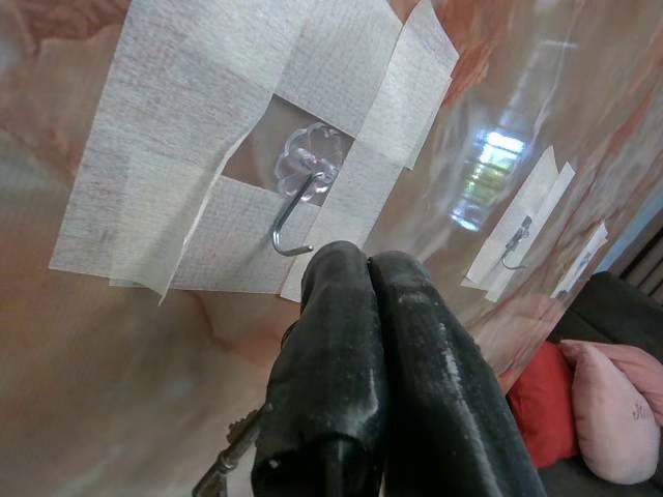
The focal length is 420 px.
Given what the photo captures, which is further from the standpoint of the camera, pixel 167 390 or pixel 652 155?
pixel 652 155

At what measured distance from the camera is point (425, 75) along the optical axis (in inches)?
5.22

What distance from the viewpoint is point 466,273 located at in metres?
0.250

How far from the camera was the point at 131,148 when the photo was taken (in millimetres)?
86

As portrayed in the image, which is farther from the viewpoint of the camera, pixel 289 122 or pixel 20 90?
pixel 289 122

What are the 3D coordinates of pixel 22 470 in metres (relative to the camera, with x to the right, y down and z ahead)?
(-0.081, 0.061, 0.110)

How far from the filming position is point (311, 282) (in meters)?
0.098

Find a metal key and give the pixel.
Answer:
(225, 464)

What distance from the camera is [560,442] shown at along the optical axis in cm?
89.9

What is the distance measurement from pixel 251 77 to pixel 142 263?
5.2 cm

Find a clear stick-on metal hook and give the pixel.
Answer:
(295, 202)

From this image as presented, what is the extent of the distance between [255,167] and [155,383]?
2.89 inches

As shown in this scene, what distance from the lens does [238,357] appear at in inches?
5.76

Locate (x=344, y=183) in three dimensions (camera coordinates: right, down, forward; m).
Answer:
(0.004, -0.018, 0.132)

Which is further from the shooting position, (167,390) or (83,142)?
(167,390)

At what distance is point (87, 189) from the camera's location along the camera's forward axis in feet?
0.280

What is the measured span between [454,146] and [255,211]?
92mm

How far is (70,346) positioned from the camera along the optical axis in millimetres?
101

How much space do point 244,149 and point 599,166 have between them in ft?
1.051
